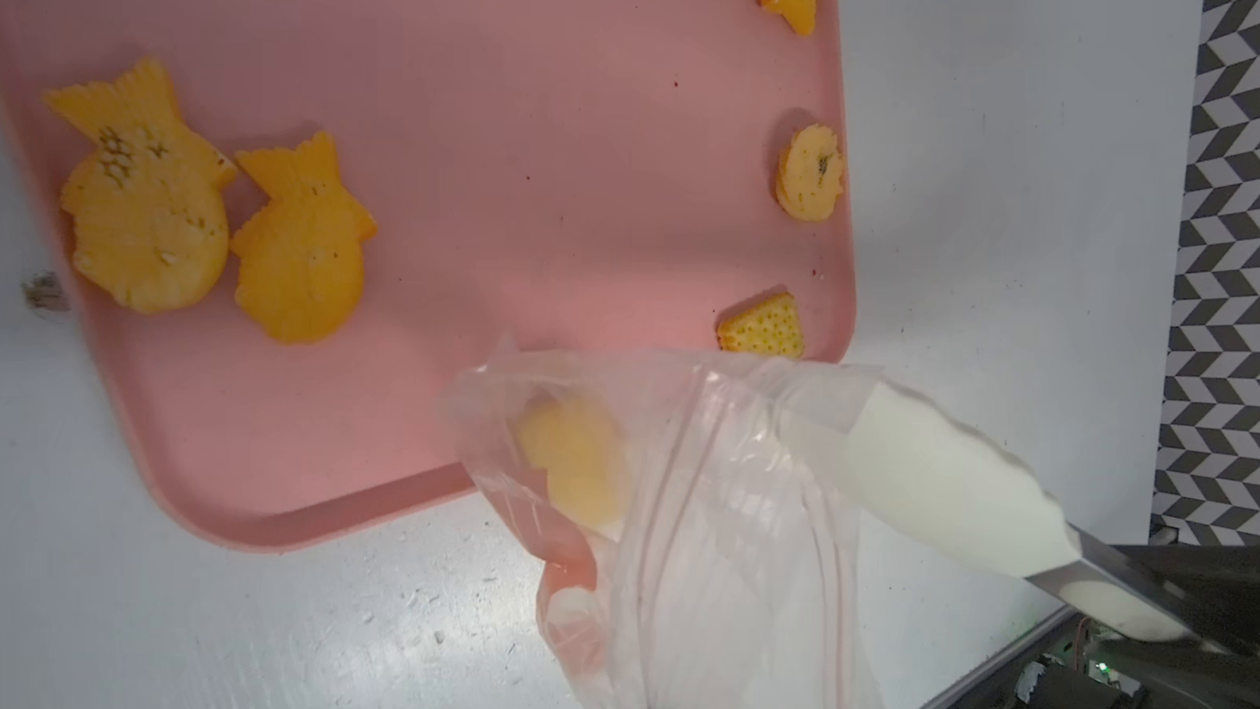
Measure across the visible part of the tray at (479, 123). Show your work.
Real span: about 32.4 cm
Edge pixels: (46, 233), (852, 233)
Apparent span = 852 - 46 = 806 px
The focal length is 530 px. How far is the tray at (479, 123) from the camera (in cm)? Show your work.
Distance from the camera = focal length * real span / apparent span = 530 * 32.4 / 806 = 21.3 cm
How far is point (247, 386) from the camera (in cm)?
17.9
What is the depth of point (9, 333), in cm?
15.2
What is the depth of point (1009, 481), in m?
0.133
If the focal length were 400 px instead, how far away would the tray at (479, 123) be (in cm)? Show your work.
Distance from the camera = focal length * real span / apparent span = 400 * 32.4 / 806 = 16.1 cm
